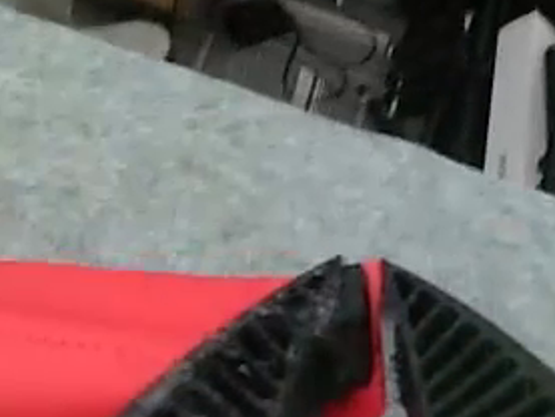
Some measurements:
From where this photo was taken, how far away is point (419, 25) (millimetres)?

approx. 1330 mm

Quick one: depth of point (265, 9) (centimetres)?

approx. 134.1 cm

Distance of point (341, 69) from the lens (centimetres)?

approx. 134.6 cm

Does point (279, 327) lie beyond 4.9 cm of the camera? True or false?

true

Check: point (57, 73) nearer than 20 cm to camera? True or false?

false

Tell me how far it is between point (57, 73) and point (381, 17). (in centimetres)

approx. 107.3 cm

